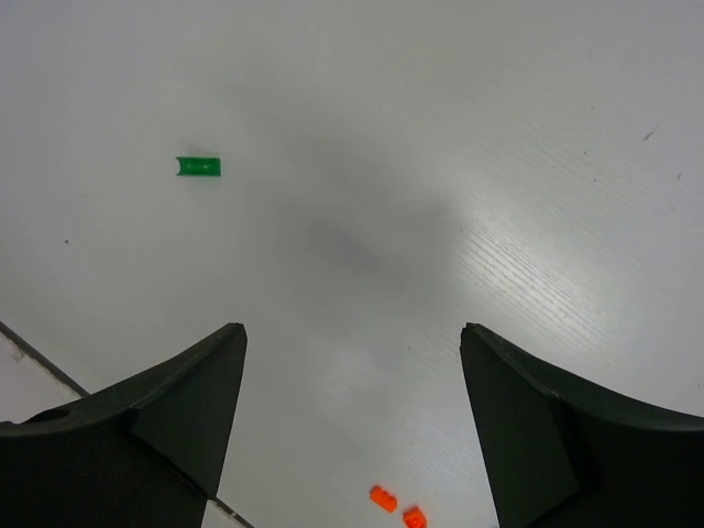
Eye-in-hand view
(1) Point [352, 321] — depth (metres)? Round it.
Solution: The depth is 0.37 m.
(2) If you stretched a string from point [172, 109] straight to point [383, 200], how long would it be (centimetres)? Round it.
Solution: ~20 cm
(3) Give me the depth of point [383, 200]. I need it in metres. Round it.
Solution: It's 0.36 m away.
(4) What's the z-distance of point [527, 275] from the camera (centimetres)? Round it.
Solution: Approximately 35 cm.
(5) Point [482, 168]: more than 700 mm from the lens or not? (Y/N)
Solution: N.
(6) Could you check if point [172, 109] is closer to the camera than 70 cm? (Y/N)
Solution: Y.
